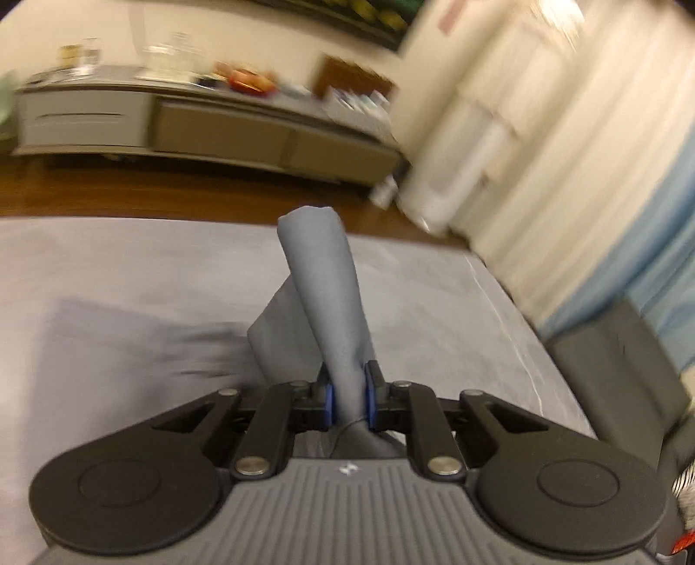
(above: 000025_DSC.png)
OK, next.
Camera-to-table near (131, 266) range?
33 centimetres

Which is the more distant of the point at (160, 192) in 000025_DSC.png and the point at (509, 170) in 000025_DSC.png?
the point at (509, 170) in 000025_DSC.png

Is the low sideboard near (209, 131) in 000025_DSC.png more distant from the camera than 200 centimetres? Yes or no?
no

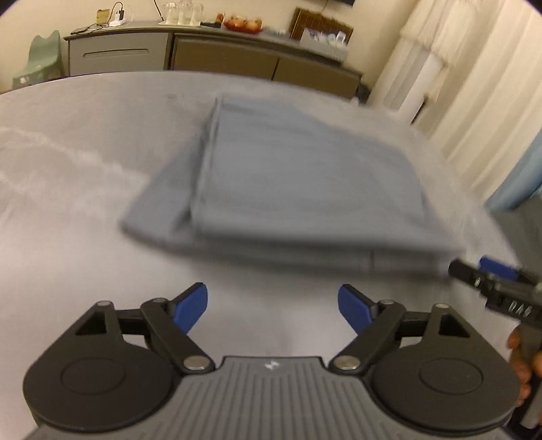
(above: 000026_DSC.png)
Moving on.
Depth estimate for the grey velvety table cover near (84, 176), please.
19 centimetres

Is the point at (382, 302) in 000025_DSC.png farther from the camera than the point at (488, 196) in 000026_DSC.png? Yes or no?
no

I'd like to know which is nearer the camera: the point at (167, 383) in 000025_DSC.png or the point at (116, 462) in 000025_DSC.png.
the point at (116, 462) in 000025_DSC.png

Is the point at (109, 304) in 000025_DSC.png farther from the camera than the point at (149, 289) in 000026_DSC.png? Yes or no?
yes

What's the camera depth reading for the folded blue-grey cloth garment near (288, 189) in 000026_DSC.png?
20 centimetres

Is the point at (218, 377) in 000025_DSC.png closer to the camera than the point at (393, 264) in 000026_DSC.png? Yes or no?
no

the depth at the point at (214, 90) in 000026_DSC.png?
36 centimetres

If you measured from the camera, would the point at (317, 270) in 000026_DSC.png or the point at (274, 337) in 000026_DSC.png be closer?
the point at (274, 337) in 000026_DSC.png

